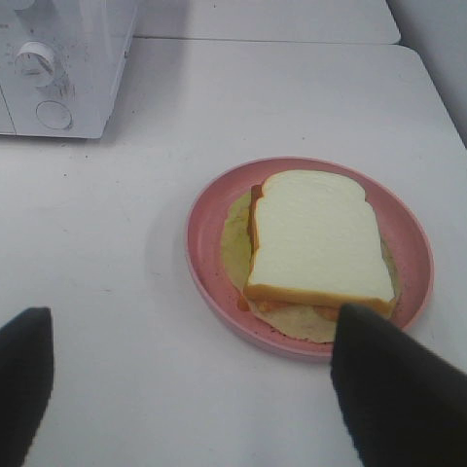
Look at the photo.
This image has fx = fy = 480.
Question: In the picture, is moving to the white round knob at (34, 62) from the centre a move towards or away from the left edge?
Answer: towards

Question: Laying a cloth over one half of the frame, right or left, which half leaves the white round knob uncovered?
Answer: right

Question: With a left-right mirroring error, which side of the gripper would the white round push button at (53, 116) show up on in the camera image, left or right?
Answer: right

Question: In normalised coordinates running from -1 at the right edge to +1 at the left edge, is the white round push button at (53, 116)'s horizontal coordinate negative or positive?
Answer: positive

